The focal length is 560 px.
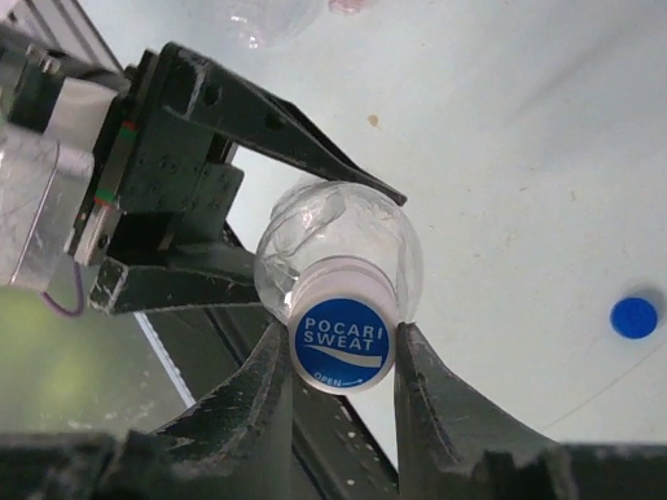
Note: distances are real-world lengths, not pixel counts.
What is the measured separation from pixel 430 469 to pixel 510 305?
38.4 centimetres

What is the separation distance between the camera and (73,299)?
593 mm

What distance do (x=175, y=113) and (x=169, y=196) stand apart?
0.04 metres

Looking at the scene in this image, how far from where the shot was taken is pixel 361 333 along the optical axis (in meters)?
0.14

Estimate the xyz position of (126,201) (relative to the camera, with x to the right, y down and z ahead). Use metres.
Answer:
(-0.073, -0.017, 0.199)

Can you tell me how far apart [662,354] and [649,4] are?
262 mm

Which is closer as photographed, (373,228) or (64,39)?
(373,228)

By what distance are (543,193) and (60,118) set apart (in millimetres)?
359

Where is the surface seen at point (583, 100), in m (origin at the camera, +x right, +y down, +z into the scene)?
(0.193, -0.115, 0.427)

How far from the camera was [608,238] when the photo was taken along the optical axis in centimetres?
40.7

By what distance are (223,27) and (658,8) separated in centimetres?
38.8

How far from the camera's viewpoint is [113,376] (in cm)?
56.0

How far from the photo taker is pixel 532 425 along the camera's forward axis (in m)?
0.41

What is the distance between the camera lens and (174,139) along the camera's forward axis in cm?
21.0

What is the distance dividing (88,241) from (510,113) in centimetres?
35.2

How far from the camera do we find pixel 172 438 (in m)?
0.08

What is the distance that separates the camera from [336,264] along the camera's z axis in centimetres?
15.3

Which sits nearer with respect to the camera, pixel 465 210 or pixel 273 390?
pixel 273 390

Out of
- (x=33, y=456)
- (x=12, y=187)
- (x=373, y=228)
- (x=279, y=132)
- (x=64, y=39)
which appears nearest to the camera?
(x=33, y=456)

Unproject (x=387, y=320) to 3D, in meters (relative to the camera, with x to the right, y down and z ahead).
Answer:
(0.013, 0.017, 0.137)

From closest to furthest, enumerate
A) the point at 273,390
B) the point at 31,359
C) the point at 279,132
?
the point at 273,390 → the point at 279,132 → the point at 31,359

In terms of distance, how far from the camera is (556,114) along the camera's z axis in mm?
433
